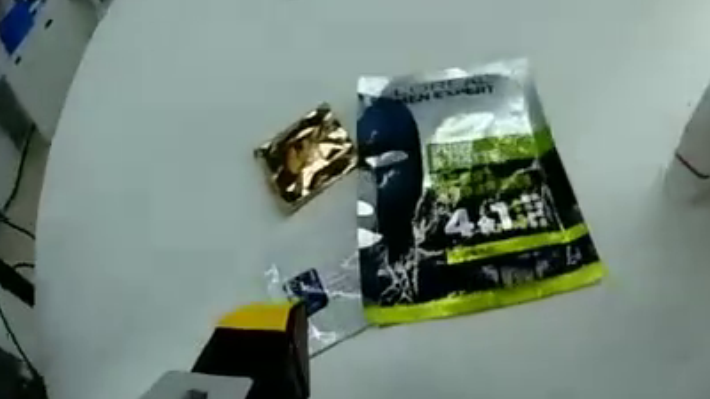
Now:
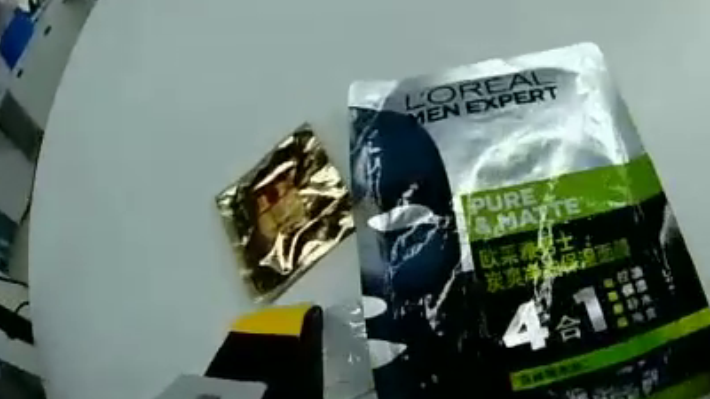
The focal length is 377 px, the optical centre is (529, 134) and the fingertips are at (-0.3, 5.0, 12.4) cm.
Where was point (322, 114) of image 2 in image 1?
[337, 97]
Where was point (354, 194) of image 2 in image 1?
[357, 145]
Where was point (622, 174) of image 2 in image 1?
[529, 138]
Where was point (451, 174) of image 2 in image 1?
[421, 134]
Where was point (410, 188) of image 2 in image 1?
[394, 142]
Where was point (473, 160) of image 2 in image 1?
[436, 126]
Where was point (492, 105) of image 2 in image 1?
[451, 94]
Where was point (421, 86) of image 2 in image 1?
[406, 82]
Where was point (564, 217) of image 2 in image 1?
[489, 160]
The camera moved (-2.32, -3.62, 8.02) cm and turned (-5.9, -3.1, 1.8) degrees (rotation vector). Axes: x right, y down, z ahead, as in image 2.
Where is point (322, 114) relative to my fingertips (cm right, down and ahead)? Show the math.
Match in image 1: (337, 97)
Lens distortion: noticeable, but triangulation still works here
Corrected for the turn = (337, 97) rotated by (5.9, 3.1, -1.8) degrees = (358, 64)
Disparity in y = 64 - 114 = -50 px
Pixels from centre = 64 - 134 = -70 px
Depth = (focal length * move down - pixels from centre * move ahead) / disparity = (377 * (-3.62) - (-70) * 8.02) / (-50) = (-1364.74 - (-561.4)) / (-50) = -803.34 / (-50) = 16.1 cm
Right of the camera ~ -10.0 cm
Down from the camera ~ -1.0 cm
Offset = (right, down, depth) - fingertips = (-10.0, -1.0, 16.1) - (-0.3, 5.0, 12.4) = (-9.7, -6.0, 3.7) cm
Between the fingers? no
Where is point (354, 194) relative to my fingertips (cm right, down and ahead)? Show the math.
Match in image 1: (357, 145)
Lens distortion: noticeable, but triangulation still works here
Corrected for the turn = (357, 145) rotated by (5.9, 3.1, -1.8) degrees = (381, 111)
Disparity in y = 111 - 194 = -83 px
Pixels from centre = 111 - 134 = -23 px
Depth = (focal length * move down - pixels from centre * move ahead) / disparity = (377 * (-3.62) - (-23) * 8.02) / (-83) = (-1364.74 - (-184.46)) / (-83) = -1180.28 / (-83) = 14.2 cm
Right of the camera ~ -7.2 cm
Down from the camera ~ 2.4 cm
Offset = (right, down, depth) - fingertips = (-7.2, 2.4, 14.2) - (-0.3, 5.0, 12.4) = (-6.9, -2.6, 1.8) cm
Between the fingers? no
